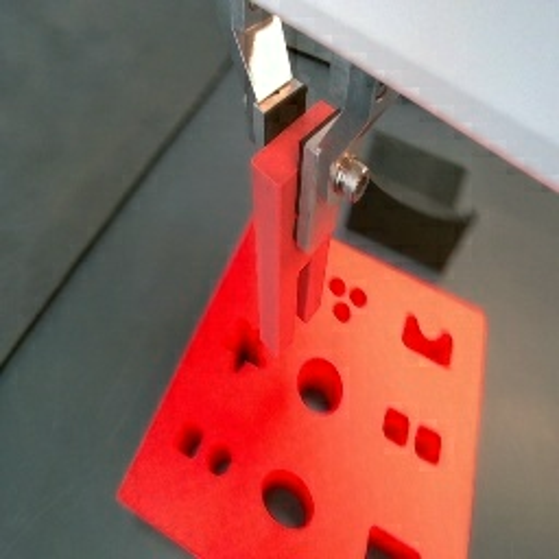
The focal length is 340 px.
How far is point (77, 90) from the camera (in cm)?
36.9
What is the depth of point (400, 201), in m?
0.352
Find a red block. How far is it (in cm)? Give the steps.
Location: (370, 420)
Edges: (184, 359), (472, 496)
Size in pixels = sqrt((472 - 184)**2 + (496 - 359)**2) = 319 px
Real size ~ 22.8 cm
Depth = focal length * real size / size in pixels = 340 * 22.8 / 319 = 24.3 cm
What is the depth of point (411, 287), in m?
0.316
